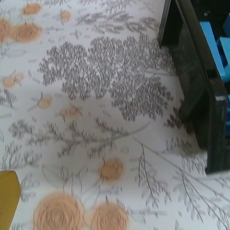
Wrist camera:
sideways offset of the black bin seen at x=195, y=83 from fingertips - right by 50 mm
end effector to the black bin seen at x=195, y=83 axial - 83 mm
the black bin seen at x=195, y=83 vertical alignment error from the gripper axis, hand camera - up by 10 mm
